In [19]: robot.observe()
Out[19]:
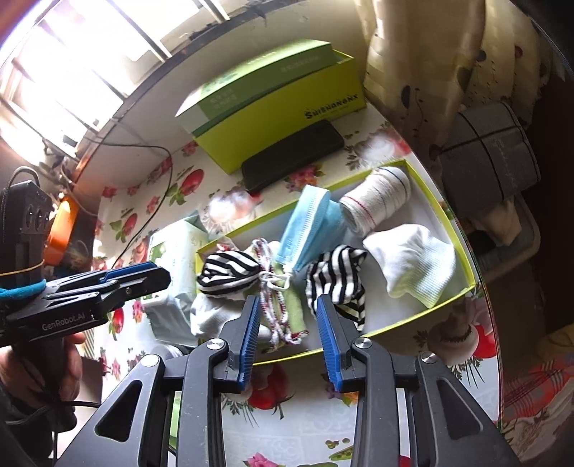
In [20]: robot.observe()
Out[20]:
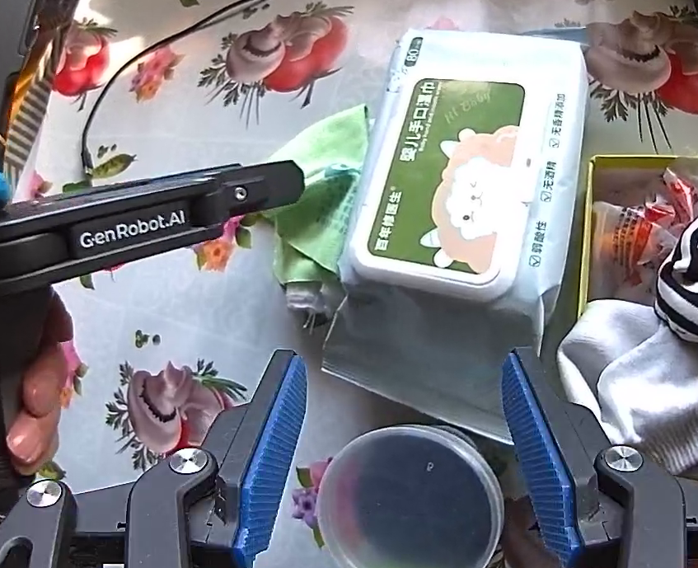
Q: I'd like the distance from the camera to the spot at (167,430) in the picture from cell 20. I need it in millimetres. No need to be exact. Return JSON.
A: {"result_mm": 298}
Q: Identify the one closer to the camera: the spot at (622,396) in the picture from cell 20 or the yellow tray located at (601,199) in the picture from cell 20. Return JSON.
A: {"result": "spot at (622,396) in the picture from cell 20"}
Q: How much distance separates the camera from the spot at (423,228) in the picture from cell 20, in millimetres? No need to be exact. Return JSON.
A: {"result_mm": 183}
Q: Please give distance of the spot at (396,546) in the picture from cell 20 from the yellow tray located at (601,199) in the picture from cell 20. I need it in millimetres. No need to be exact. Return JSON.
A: {"result_mm": 165}
